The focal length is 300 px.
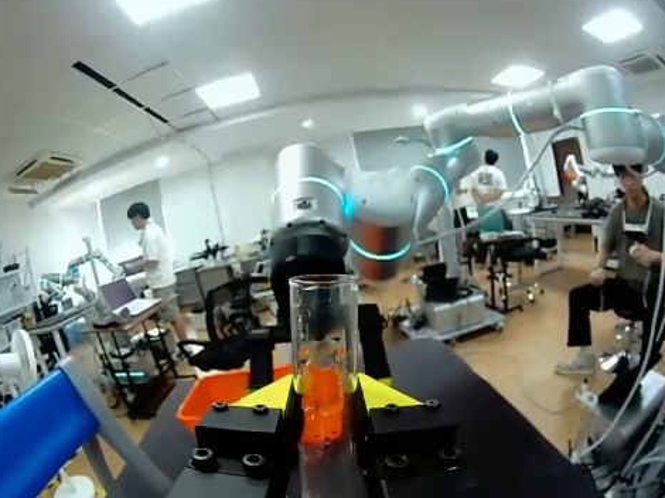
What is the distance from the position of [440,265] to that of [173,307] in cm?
258.5

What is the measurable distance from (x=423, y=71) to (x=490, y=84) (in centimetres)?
124.8

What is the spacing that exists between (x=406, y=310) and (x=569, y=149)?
562.1cm

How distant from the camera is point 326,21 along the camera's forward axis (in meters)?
1.894

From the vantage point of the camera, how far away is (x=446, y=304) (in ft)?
6.821

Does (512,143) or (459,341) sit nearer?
(459,341)

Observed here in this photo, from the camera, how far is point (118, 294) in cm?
183.7

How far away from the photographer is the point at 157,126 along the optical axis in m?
3.002

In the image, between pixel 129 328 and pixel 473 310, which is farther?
pixel 473 310

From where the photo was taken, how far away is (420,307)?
250.1 cm

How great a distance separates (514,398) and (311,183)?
5.308ft

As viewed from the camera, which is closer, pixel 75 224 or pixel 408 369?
pixel 408 369

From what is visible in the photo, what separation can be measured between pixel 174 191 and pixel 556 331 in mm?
5819

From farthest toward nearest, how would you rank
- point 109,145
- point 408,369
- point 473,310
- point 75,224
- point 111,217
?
1. point 111,217
2. point 75,224
3. point 109,145
4. point 473,310
5. point 408,369

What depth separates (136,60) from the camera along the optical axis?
1.615 meters

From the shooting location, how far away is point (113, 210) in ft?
15.851

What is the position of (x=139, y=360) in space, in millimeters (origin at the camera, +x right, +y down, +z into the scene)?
(-1630, 921, 2031)

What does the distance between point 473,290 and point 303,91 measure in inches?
113.13

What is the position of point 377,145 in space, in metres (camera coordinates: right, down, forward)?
(0.815, -1.894, 5.206)

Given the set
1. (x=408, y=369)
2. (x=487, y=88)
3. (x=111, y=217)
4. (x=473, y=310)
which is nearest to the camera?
(x=408, y=369)

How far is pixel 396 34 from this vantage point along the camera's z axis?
218.4 cm

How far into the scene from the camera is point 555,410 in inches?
40.93

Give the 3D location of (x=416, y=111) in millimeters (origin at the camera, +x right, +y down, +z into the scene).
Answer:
(1343, -2204, 4304)
